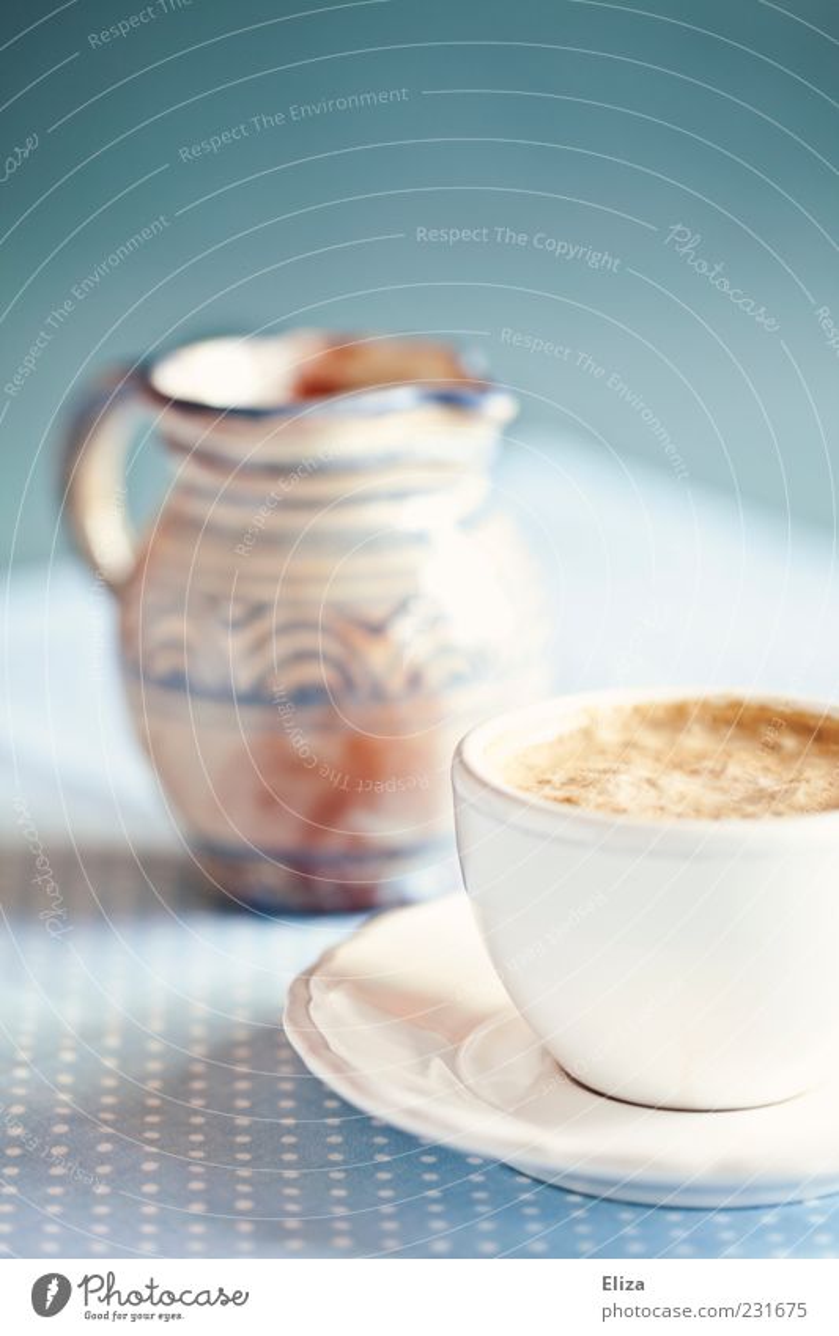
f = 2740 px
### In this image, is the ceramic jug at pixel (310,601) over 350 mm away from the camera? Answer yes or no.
yes

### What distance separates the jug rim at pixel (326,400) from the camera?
around 577 mm

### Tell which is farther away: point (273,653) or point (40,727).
point (40,727)

